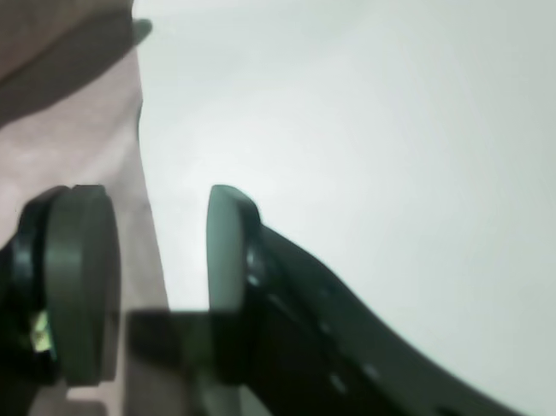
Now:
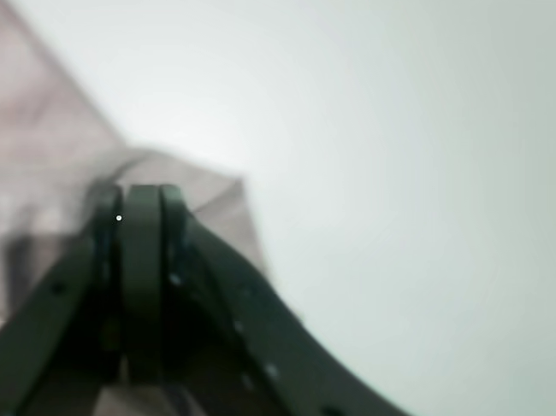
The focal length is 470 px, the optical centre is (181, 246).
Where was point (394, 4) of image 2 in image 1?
[317, 65]
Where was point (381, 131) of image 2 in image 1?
[338, 227]
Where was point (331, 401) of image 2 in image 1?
on the gripper
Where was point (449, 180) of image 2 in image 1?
[452, 270]
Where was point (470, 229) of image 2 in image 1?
[501, 330]
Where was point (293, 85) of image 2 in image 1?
[208, 195]
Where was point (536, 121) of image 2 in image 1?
out of view
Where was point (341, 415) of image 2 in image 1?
on the gripper
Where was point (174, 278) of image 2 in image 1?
on the gripper
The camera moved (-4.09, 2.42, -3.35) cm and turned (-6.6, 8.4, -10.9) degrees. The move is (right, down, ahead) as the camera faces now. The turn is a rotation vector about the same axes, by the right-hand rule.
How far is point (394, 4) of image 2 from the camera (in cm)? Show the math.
Same point in image 1: (317, 65)
Lens distortion: small
With the camera's turn undone = (317, 65) rotated by (6.6, -8.4, 10.9) degrees = (287, 32)
Disparity in x = 287 - 394 = -107 px
Pixels from centre = 287 - 181 = 106 px
Depth = (focal length * move right - pixels from centre * move ahead) / disparity = (470 * (-4.09) - 106 * (-3.35)) / (-107) = (-1922.3 - (-355.1)) / (-107) = -1567.2 / (-107) = 14.6 cm
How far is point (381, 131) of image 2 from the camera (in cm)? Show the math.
Same point in image 1: (338, 227)
Lens distortion: small
With the camera's turn undone = (338, 227) rotated by (6.6, -8.4, 10.9) degrees = (271, 197)
Disparity in x = 271 - 381 = -110 px
Pixels from centre = 271 - 181 = 90 px
Depth = (focal length * move right - pixels from centre * move ahead) / disparity = (470 * (-4.09) - 90 * (-3.35)) / (-110) = (-1922.3 - (-301.5)) / (-110) = -1620.8 / (-110) = 14.7 cm
